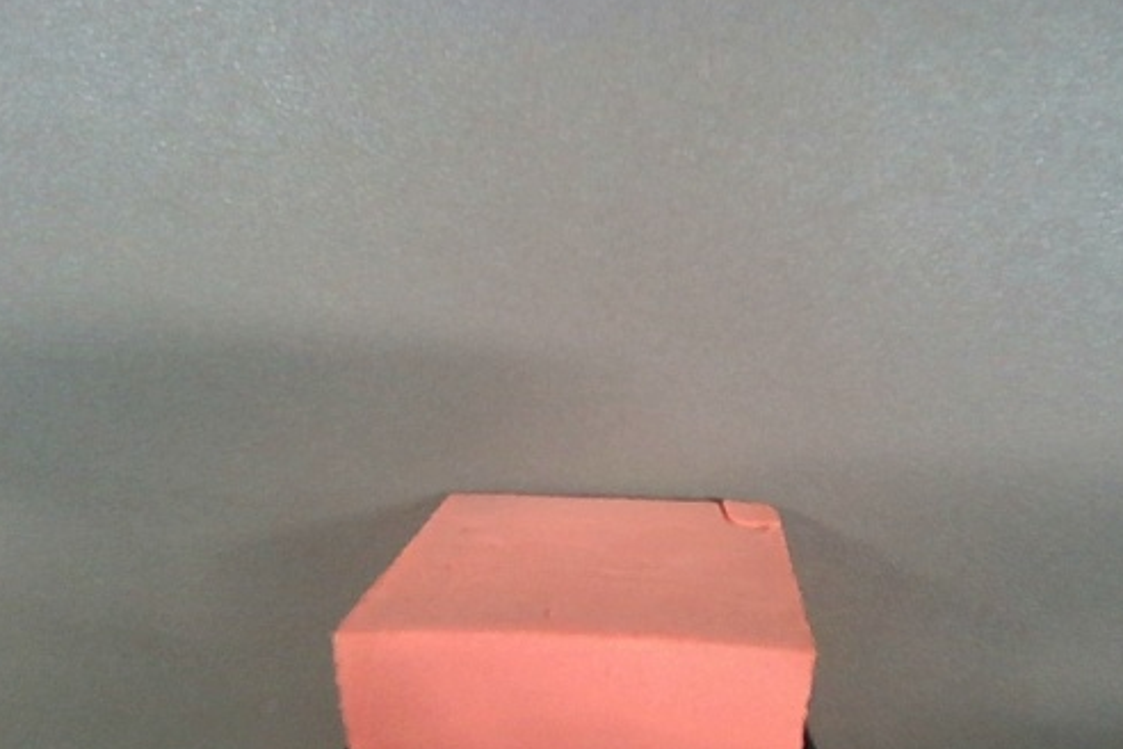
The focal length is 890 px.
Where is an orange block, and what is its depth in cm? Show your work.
Location: (574, 674)
Endpoints: (345, 727), (802, 727)
Span in pixels = 802 − 345 = 457 px
Actual span ≈ 5.9 cm
Depth = focal length × actual span ÷ span in pixels = 890 × 5.9 ÷ 457 = 11.5 cm
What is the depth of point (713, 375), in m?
0.167
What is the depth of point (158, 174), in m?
0.165
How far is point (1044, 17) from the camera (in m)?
0.156
